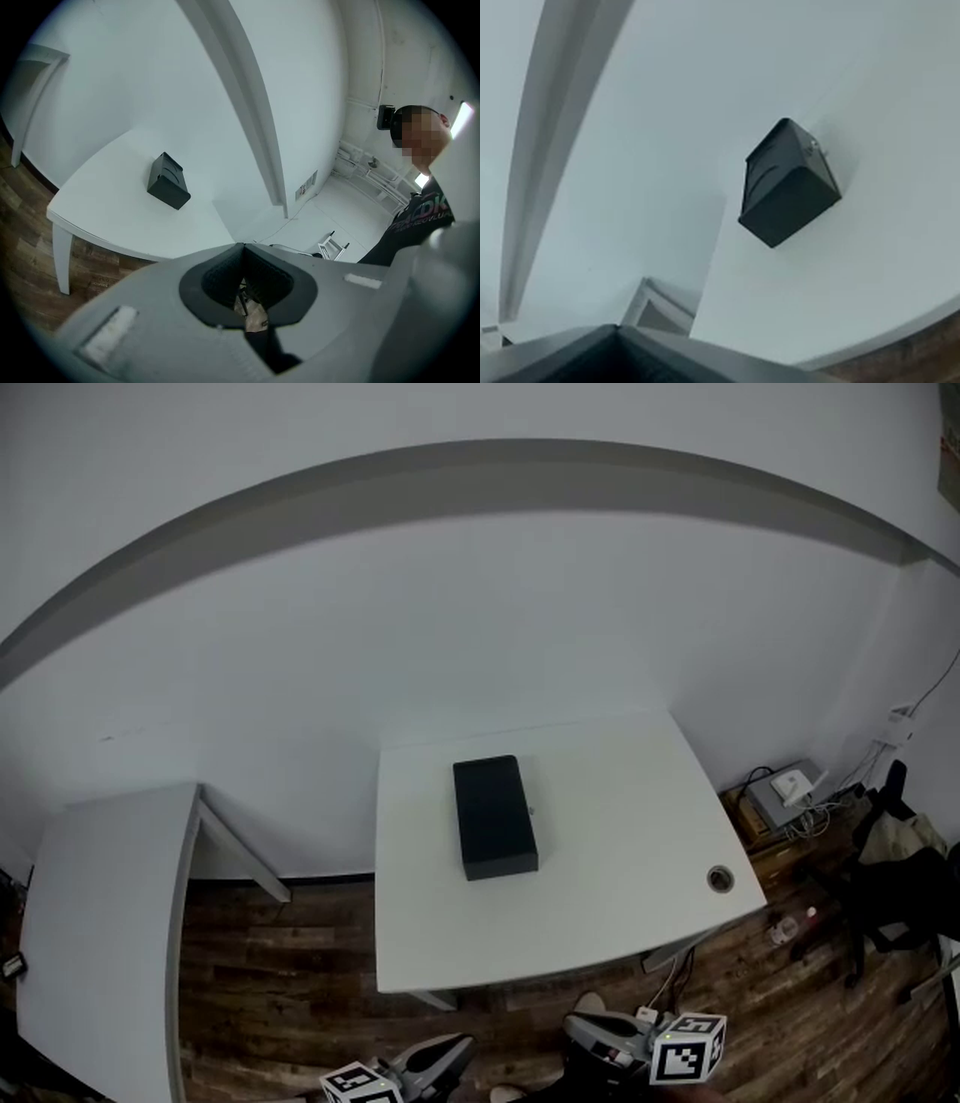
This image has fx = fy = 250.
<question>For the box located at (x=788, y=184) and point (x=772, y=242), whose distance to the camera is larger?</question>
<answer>Point (x=772, y=242)</answer>
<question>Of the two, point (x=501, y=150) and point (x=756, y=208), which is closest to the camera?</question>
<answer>Point (x=756, y=208)</answer>
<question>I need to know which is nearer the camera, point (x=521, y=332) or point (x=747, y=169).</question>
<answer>Point (x=747, y=169)</answer>
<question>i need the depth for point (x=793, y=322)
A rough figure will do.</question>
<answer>About 0.31 m</answer>
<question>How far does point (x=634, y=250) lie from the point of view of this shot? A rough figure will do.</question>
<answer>About 1.00 m</answer>
